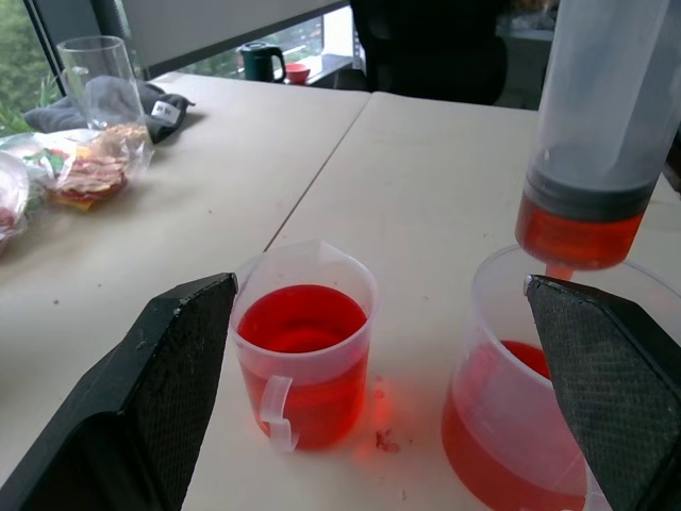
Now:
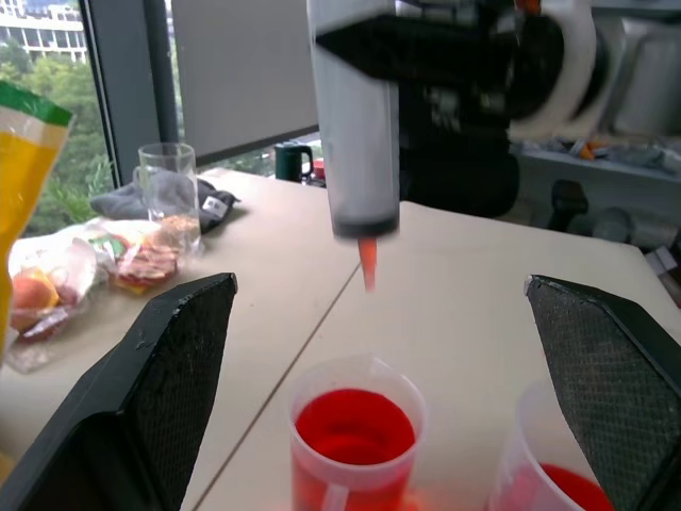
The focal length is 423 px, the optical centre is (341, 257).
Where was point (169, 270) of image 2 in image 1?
[115, 182]
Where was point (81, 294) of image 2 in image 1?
[17, 214]
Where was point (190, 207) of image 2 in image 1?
[137, 113]
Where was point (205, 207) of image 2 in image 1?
[155, 113]
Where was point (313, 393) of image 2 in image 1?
[256, 287]
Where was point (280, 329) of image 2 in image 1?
[240, 233]
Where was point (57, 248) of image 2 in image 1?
out of view
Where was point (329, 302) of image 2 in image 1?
[293, 202]
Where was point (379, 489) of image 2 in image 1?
[324, 377]
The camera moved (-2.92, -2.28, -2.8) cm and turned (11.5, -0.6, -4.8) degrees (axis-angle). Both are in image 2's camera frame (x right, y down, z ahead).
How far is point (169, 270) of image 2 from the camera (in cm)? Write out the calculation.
Same point in image 1: (115, 182)
Lens distortion: small
With the camera's turn undone = (115, 182) rotated by (-11.5, 0.6, 4.8) degrees = (128, 250)
Shift in x = 128 - 169 = -41 px
Pixels from centre = 128 - 341 = -213 px
Depth = (focal length * move right - pixels from centre * move ahead) / shift = (423 * (-2.92) - (-213) * (-2.8)) / (-41) = (-1235.16 - 596.4) / (-41) = -1831.56 / (-41) = 44.7 cm
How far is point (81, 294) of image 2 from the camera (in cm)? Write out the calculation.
Same point in image 1: (17, 214)
Lens distortion: too large to triangulate
Depth by eye: about 38.2 cm
